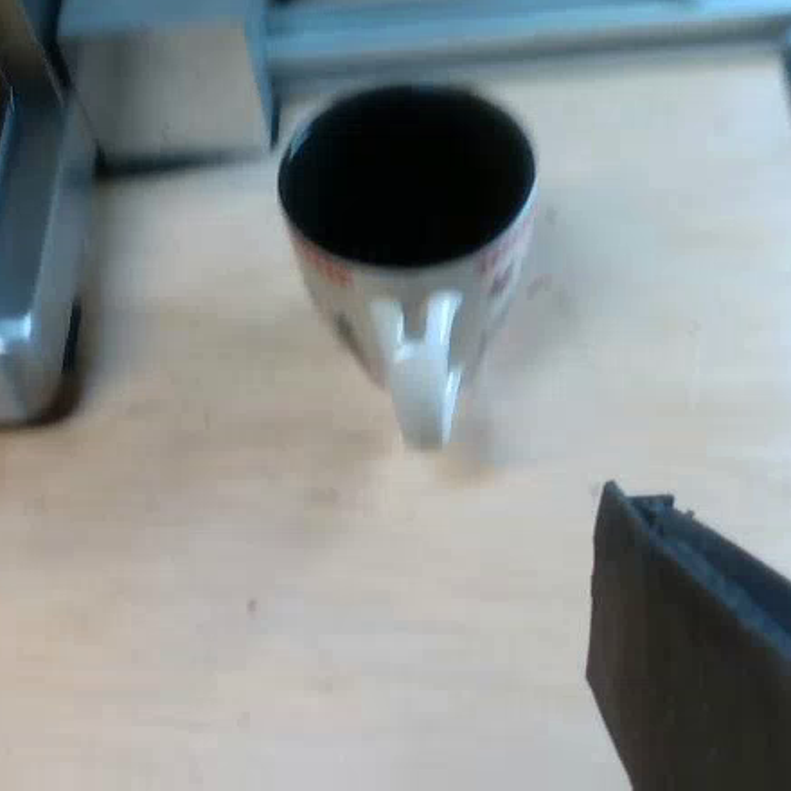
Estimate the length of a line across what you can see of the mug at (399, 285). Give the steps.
Real size ≈ 10.7 cm
Endpoints: (390, 397), (416, 85)
Apparent size = √((416 − 390)² + (397 − 85)²) = 313 px
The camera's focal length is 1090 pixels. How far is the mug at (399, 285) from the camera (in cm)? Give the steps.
Depth = focal length × real size ÷ apparent size = 1090 × 10.7 ÷ 313 = 37.3 cm
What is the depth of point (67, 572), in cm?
40.6
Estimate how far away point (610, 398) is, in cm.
40.9
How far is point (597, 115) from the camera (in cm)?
48.7
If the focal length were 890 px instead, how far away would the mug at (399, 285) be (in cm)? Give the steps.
Depth = focal length × real size ÷ apparent size = 890 × 10.7 ÷ 313 = 30.4 cm
